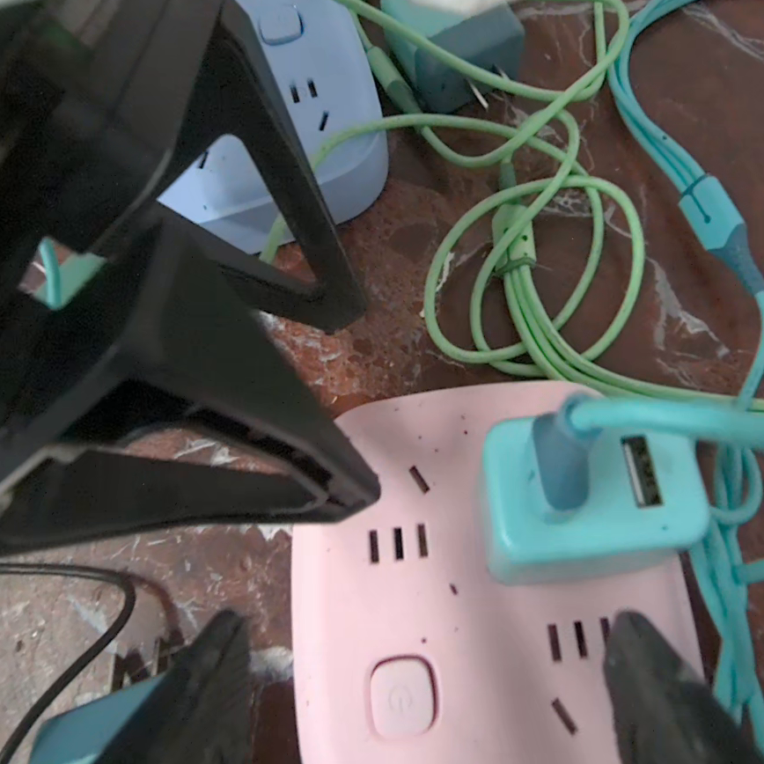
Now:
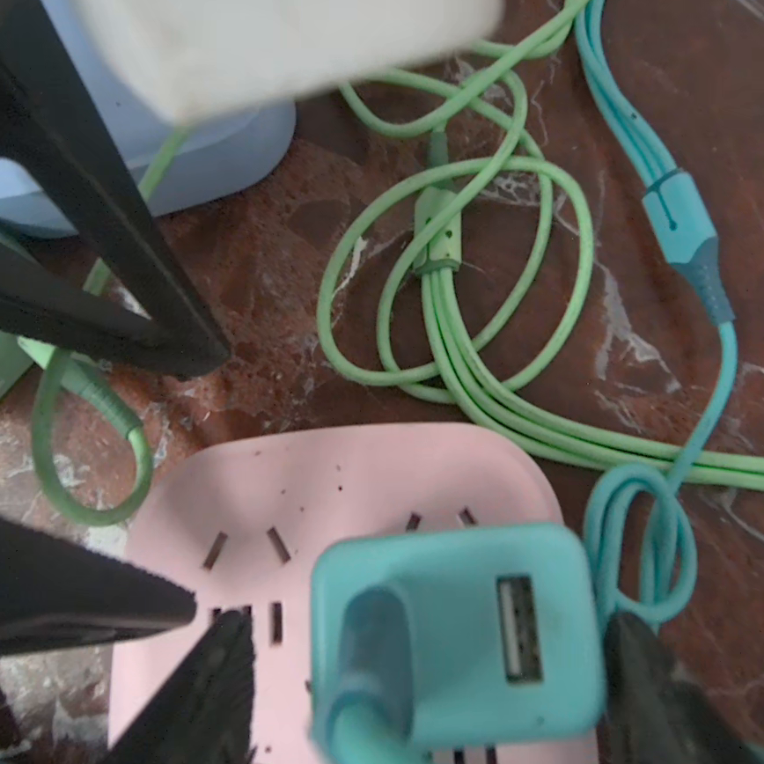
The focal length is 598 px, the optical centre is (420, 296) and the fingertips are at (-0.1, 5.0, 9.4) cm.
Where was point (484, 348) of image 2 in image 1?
[561, 328]
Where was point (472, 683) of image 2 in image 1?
[610, 508]
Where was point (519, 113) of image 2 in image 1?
[573, 141]
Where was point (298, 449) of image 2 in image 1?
[429, 400]
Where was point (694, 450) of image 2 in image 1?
[747, 398]
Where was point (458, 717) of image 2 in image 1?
[600, 530]
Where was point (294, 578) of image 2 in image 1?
[435, 502]
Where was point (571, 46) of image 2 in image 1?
[606, 91]
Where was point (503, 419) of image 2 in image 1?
[585, 382]
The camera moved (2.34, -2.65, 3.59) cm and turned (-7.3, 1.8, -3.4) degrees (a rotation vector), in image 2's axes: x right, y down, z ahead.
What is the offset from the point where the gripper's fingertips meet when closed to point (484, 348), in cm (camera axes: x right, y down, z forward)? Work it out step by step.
In image 1: (561, 328)
Lens distortion: small
Corrected for the turn = (561, 328) rotated by (7.3, -1.8, 3.4) degrees = (541, 259)
Disparity in y = 259 - 348 = -89 px
Pixels from centre = 259 - 296 = -37 px
Depth = (focal length · move down - pixels from centre · move ahead) / disparity = (598 · (-2.65) - (-37) · 3.59) / (-89) = (-1584.7 - (-132.83)) / (-89) = -1451.87 / (-89) = 16.3 cm
Right of the camera = (x - centre x) · depth / focal length = (484 - 420) · 16.3 / 598 = 1.7 cm
Down from the camera = (y - centre y) · depth / focal length = (348 - 296) · 16.3 / 598 = 1.4 cm
Offset = (right, down, depth) - fingertips = (1.7, 1.4, 16.3) - (-0.1, 5.0, 9.4) = (1.8, -3.6, 6.9) cm
Between the fingers? no
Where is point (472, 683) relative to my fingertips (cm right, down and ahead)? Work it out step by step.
In image 1: (610, 508)
Lens distortion: small
Corrected for the turn = (610, 508) rotated by (7.3, -1.8, 3.4) degrees = (573, 434)
Disparity in y = 434 - 683 = -249 px
Pixels from centre = 434 - 296 = 138 px
Depth = (focal length · move down - pixels from centre · move ahead) / disparity = (598 · (-2.65) - 138 · 3.59) / (-249) = (-1584.7 - 495.42) / (-249) = -2080.12 / (-249) = 8.4 cm
Right of the camera ≈ 0.7 cm
Down from the camera ≈ 5.1 cm
Offset = (right, down, depth) - fingertips = (0.7, 5.1, 8.4) - (-0.1, 5.0, 9.4) = (0.8, 0.1, -1.0) cm
Between the fingers? yes
